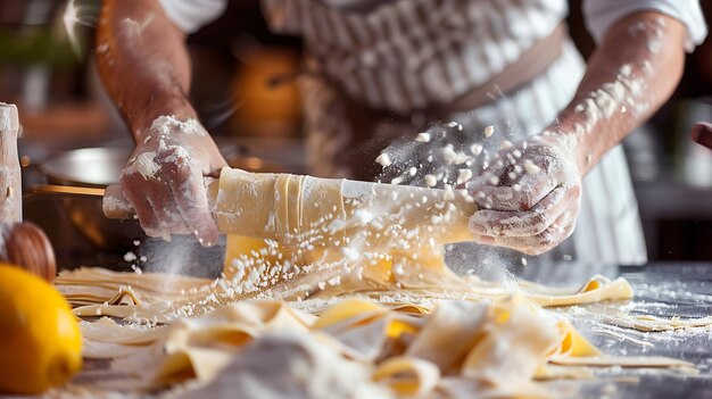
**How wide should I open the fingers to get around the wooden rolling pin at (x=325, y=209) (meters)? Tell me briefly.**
For the wooden rolling pin at (x=325, y=209), the width is 0.06 m.

